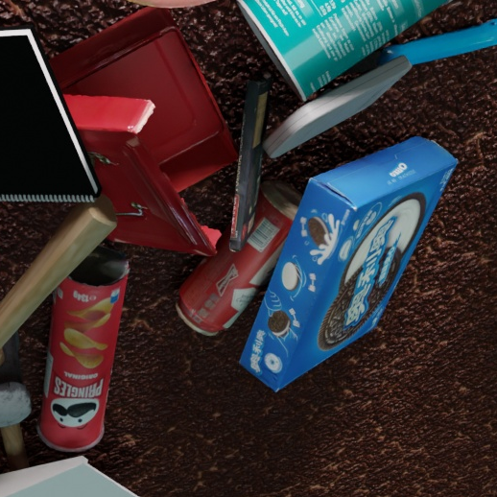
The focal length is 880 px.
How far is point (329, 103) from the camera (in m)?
0.770
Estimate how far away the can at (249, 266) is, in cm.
88.9
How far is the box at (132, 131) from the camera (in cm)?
73.5
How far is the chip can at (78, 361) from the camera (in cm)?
89.1
